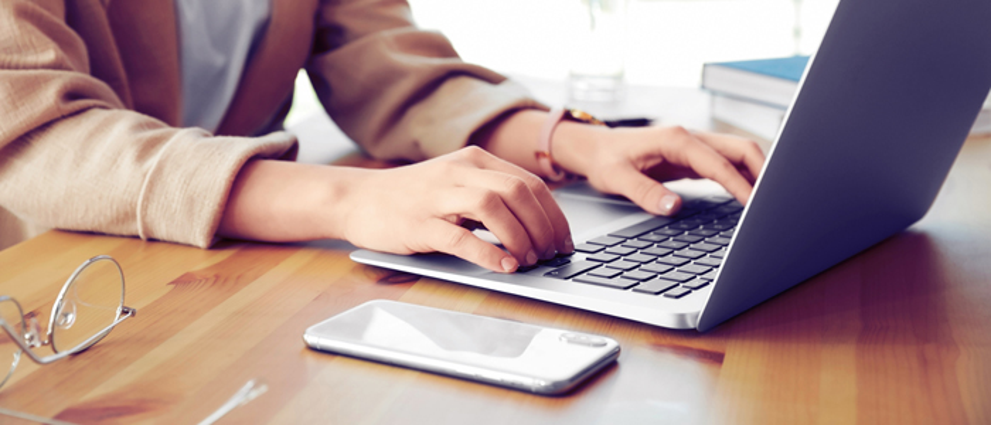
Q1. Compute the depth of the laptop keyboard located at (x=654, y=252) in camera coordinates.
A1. Its depth is about 62.8cm.

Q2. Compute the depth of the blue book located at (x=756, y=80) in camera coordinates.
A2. Its depth is about 100.2cm.

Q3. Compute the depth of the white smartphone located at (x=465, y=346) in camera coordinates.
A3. Its depth is about 51.9cm.

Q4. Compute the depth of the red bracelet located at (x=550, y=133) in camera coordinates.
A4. Its depth is about 84.7cm.

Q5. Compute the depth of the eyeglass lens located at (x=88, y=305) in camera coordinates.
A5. Its depth is about 57.1cm.

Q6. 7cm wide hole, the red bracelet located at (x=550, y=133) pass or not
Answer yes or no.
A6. Yes

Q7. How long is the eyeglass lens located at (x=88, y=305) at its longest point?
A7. 5.5cm or so.

